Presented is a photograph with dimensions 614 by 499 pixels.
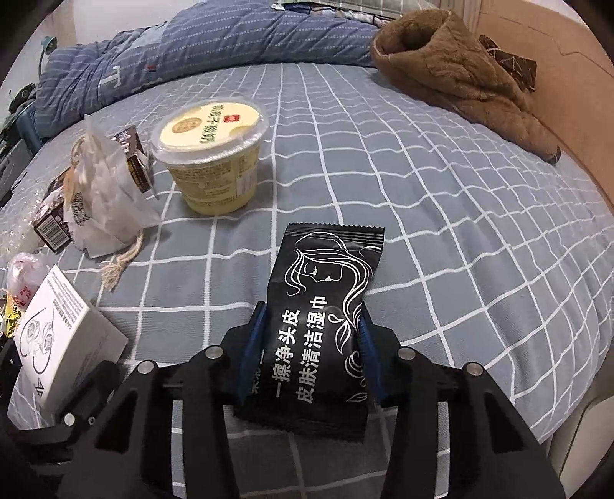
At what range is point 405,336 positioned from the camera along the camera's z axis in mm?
124

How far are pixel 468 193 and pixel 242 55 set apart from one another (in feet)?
2.407

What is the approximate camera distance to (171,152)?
0.118 m

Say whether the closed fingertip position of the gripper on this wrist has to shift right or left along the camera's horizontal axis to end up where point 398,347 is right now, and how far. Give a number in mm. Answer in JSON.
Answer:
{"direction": "right", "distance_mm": 33}

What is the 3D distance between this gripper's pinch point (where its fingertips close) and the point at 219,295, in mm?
58

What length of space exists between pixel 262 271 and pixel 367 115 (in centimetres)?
27.5

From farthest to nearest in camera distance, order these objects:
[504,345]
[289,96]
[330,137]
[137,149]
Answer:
[289,96]
[330,137]
[137,149]
[504,345]

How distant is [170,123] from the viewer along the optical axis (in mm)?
134

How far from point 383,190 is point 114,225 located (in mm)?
223

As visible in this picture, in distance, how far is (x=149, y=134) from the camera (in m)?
0.280

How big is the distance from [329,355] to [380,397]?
35 mm

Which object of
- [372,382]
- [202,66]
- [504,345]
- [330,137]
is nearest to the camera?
[372,382]

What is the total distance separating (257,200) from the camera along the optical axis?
182 millimetres

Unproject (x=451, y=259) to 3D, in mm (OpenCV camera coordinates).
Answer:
(104, 7, 156)

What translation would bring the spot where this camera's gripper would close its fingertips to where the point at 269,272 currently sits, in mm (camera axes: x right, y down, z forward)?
(-28, -23, 17)

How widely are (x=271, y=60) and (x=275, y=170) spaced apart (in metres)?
0.641

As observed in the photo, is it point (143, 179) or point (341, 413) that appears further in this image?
point (143, 179)

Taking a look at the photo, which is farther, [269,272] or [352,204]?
[352,204]

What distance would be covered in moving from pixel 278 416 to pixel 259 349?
0.109ft

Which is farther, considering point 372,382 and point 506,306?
point 506,306

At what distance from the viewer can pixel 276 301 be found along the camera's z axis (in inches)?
4.44

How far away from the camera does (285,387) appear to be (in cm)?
9.1

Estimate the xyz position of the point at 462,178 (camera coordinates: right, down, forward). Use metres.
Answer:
(0.160, -0.076, 0.207)

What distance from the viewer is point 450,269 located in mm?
151

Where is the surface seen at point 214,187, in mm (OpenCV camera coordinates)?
(-66, -42, 145)

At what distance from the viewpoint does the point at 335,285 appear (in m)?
0.113

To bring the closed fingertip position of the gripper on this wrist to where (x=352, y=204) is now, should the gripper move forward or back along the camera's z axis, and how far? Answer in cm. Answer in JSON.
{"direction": "forward", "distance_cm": 5.3}
